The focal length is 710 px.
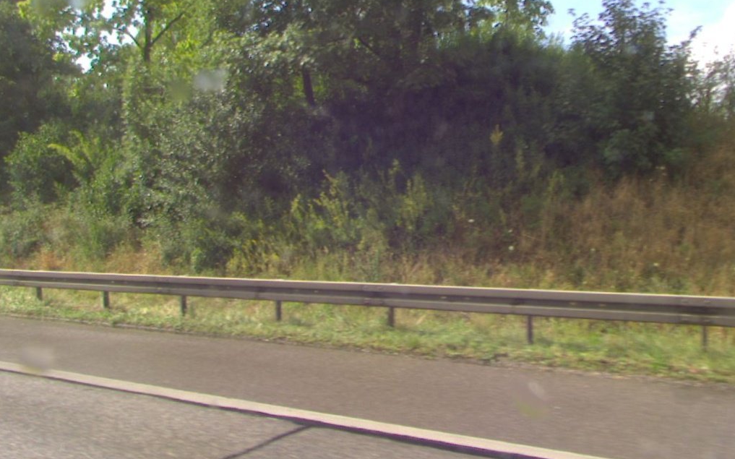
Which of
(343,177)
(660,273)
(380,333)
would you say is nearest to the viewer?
(380,333)

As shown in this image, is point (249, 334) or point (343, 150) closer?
point (249, 334)

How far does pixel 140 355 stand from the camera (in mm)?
8614

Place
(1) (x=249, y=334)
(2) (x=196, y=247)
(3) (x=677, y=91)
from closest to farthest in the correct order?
(1) (x=249, y=334)
(3) (x=677, y=91)
(2) (x=196, y=247)

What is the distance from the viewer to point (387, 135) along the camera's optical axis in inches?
667

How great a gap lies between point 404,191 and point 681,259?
594 centimetres

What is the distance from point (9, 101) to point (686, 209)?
75.6 ft

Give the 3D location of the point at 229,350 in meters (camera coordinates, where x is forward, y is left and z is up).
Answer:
(8.96, 1.73, -1.46)

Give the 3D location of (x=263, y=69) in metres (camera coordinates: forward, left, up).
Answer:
(14.62, 2.14, 3.17)

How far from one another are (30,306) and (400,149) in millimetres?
8360

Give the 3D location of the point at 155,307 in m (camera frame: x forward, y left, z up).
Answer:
(12.42, 3.68, -1.31)

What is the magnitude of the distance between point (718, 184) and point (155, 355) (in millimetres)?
10415

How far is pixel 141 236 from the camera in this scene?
1842 cm

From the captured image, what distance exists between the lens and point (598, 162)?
558 inches

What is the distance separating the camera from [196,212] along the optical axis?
16.8 meters

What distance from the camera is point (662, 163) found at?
44.4 ft

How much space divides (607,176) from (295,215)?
21.4 ft

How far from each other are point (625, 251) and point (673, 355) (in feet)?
14.9

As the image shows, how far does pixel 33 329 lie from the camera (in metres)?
11.0

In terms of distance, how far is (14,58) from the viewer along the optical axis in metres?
23.9

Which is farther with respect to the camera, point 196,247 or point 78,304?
point 196,247

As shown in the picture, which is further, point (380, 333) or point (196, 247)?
point (196, 247)

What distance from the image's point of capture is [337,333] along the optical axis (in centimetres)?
975
